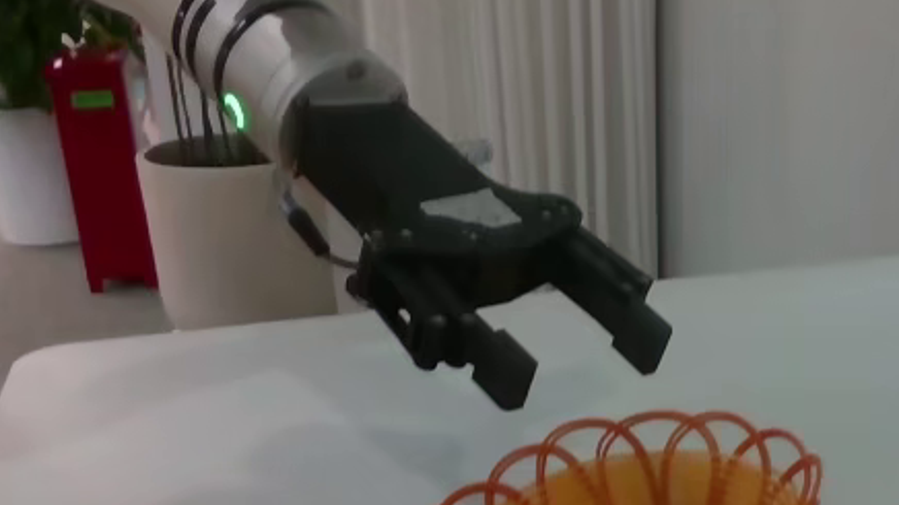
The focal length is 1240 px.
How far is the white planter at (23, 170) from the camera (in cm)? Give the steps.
Actual span ≈ 34.5 cm
Edges: (9, 110), (42, 244)
Span in pixels = √((42 − 9)² + (244 − 110)²) = 138 px
Distance = focal length × actual span ÷ span in pixels = 1240 × 34.5 ÷ 138 = 310.0 cm
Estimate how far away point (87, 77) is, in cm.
278.8
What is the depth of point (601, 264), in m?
0.456
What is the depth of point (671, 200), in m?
1.794
